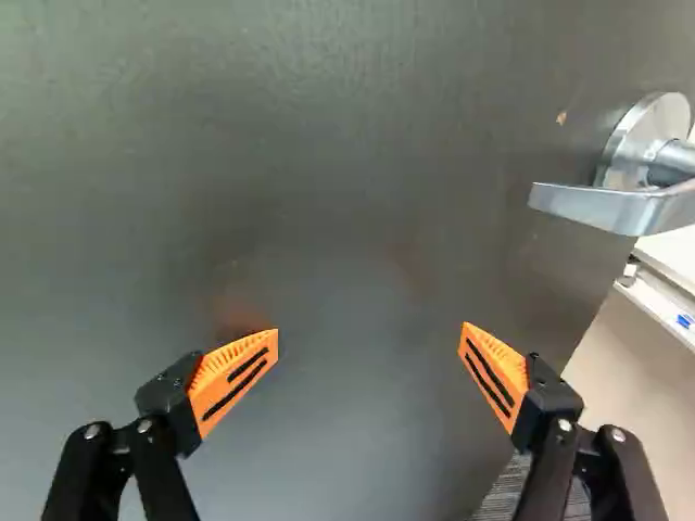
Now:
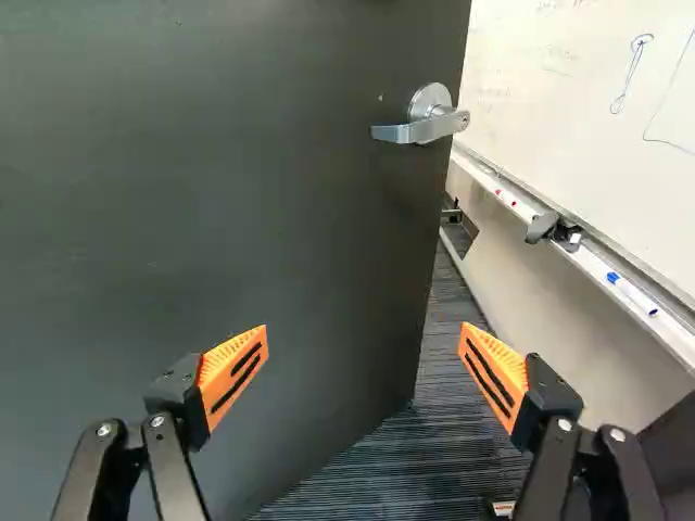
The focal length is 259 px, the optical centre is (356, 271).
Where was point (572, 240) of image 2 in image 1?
[627, 272]
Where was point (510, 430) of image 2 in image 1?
on the gripper
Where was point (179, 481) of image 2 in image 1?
on the gripper
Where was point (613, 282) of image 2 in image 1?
[685, 326]
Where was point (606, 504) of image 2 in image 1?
on the gripper
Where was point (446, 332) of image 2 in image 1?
hidden
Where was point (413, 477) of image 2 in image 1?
out of view
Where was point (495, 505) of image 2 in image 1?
out of view
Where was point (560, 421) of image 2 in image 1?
on the gripper
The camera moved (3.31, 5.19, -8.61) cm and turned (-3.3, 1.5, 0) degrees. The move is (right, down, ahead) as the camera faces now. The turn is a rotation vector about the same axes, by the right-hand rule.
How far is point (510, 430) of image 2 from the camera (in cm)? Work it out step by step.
Match in image 1: it moves with the camera, so can't triangulate
Depth ≈ 12.2 cm
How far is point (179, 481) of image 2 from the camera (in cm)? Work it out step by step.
Match in image 1: it moves with the camera, so can't triangulate
Depth ≈ 8.3 cm
